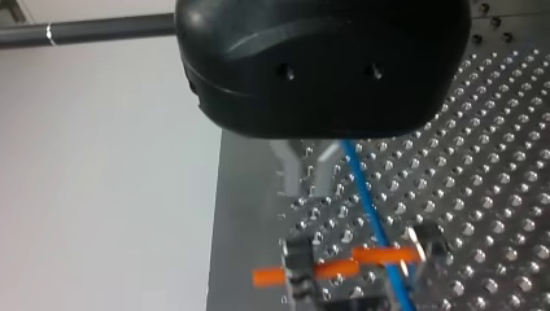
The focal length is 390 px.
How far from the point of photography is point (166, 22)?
53.4 cm

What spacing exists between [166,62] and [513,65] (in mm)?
370

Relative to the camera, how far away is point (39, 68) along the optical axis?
490 mm

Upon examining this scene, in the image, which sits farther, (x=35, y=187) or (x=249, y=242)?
(x=35, y=187)

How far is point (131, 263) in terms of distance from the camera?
28.8cm

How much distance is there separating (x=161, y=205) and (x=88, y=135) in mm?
131

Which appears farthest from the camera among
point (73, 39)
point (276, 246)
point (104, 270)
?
point (73, 39)

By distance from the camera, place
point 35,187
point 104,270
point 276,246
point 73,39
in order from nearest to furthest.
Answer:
point 276,246 < point 104,270 < point 35,187 < point 73,39

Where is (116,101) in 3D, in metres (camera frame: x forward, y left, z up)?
(0.428, 0.177, 0.072)

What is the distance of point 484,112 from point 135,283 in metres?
0.309

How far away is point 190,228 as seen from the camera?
12.00 inches

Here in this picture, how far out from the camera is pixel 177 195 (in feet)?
1.082

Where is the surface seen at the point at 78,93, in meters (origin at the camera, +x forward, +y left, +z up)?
(0.445, 0.226, 0.083)

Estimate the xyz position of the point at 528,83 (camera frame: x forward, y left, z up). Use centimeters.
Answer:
(35.5, -22.4, 7.6)

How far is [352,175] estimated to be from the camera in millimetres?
299

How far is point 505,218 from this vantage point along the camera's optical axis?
0.268 metres

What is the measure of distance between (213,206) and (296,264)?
0.246 m

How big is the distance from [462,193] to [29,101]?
450 mm

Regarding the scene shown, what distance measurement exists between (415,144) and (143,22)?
0.408 meters

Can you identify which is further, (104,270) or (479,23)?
(479,23)

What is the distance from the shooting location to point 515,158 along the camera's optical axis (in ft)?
0.987

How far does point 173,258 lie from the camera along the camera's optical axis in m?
0.288

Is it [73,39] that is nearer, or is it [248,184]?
[248,184]
